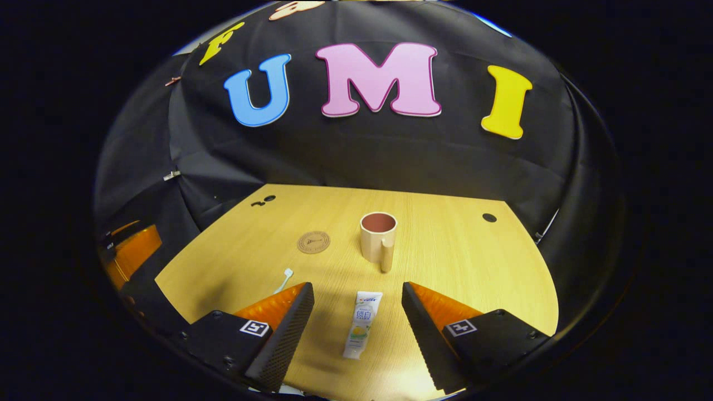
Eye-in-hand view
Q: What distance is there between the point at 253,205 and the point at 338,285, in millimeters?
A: They're about 542 mm apart.
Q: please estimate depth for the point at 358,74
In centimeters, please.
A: Somewhere near 38 cm.
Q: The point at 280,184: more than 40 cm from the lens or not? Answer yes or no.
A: Yes.
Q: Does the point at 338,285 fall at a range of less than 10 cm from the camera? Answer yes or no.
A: No.
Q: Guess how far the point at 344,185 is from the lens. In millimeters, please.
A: It's roughly 697 mm from the lens.
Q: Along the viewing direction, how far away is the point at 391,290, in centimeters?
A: It's about 31 cm away.
